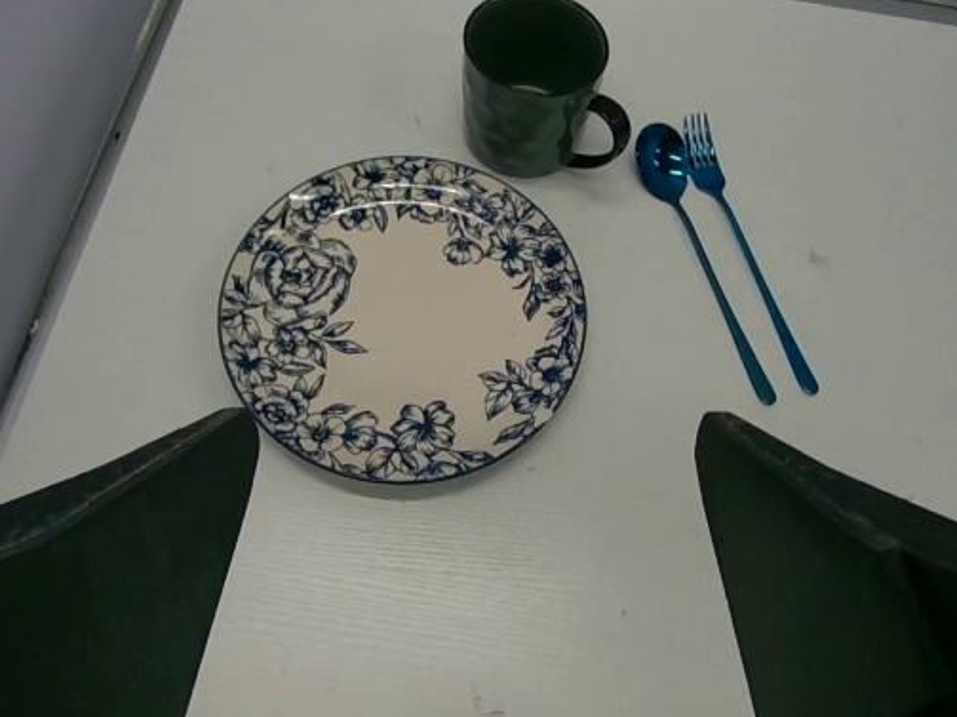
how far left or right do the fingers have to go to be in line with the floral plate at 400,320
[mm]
left 59 mm
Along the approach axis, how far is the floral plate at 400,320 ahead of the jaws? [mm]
217 mm
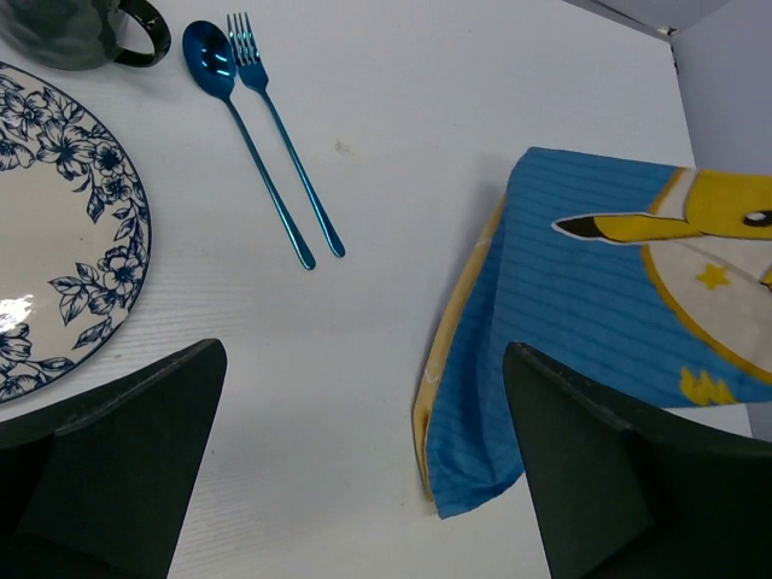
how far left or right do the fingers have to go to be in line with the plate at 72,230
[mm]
left 199 mm
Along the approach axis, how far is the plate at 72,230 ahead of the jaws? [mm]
147 mm
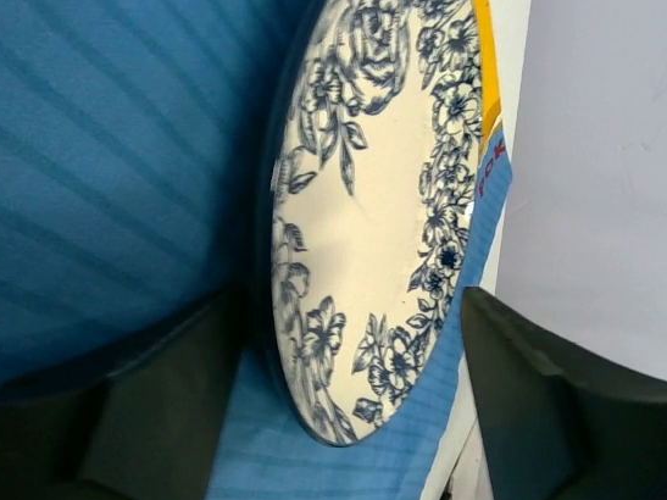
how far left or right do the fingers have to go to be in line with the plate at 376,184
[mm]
right 8 mm
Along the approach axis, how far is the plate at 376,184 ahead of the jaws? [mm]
73 mm
